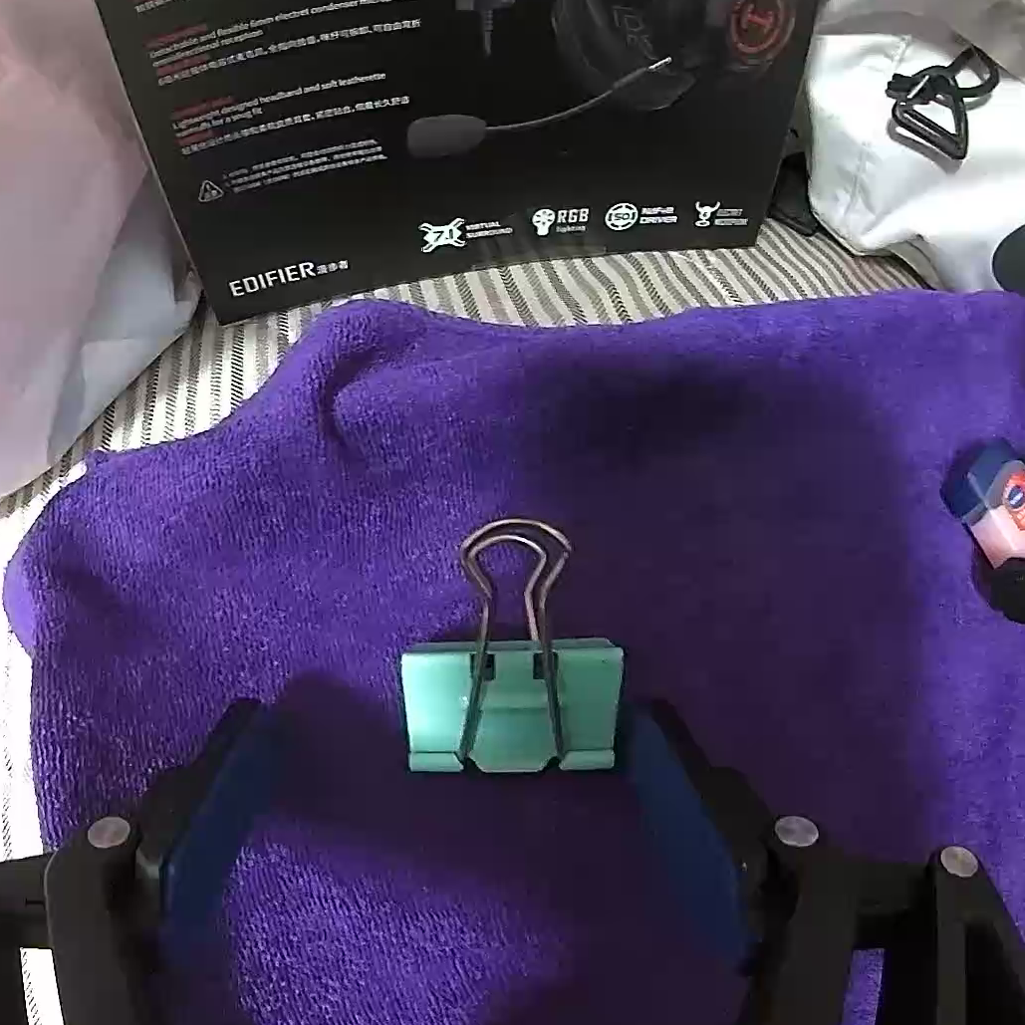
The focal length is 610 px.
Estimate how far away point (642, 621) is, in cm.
13.1
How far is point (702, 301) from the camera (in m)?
0.188
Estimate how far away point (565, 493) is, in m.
0.142
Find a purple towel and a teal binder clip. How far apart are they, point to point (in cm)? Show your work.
Purple towel: at (436, 962), depth ≈ 10.2 cm
Teal binder clip: at (497, 705), depth ≈ 11.2 cm
Offset in the image plane ≈ 5.5 cm
Depth offset = 11.2 − 10.2 = 1.0 cm
Straight-line distance = √(offset in the image plane² + depth offset²) = √(5.5² + 1.0²) = 5.6 cm
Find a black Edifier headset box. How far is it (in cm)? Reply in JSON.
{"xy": [386, 72], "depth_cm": 12.6}
